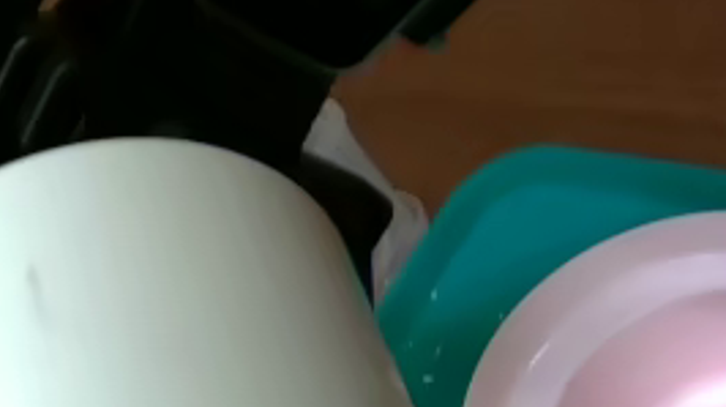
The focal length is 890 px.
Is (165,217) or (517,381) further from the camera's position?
(517,381)

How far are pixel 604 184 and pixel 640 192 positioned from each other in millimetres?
19

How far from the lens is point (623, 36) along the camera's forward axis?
0.542m

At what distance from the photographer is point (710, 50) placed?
500 mm

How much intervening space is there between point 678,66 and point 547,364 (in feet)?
0.598

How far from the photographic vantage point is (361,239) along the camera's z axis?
0.182 meters

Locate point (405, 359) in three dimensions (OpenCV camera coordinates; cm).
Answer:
(2.1, 8.3, 48.3)

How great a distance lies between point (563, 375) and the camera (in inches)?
16.34

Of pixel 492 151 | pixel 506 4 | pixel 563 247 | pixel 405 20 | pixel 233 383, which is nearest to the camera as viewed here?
pixel 233 383

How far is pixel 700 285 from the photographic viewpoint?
0.401 metres

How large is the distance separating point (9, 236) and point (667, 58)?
475 millimetres

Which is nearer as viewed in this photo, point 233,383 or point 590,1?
point 233,383

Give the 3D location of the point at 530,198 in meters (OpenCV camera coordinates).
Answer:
(0.086, -0.002, 0.503)

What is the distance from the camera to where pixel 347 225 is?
182 millimetres

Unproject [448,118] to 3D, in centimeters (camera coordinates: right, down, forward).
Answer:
(5.1, -5.3, 58.8)

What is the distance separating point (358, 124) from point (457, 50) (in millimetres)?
81

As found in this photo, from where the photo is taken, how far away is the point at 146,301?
0.082 meters

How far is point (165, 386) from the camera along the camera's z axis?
0.076 meters

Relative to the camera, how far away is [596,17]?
565mm

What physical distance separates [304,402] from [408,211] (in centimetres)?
45.5

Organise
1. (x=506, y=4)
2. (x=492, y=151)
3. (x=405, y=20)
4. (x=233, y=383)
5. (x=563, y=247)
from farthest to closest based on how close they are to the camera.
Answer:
(x=506, y=4) → (x=492, y=151) → (x=563, y=247) → (x=405, y=20) → (x=233, y=383)

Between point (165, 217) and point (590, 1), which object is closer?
point (165, 217)

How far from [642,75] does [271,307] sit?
1.520ft
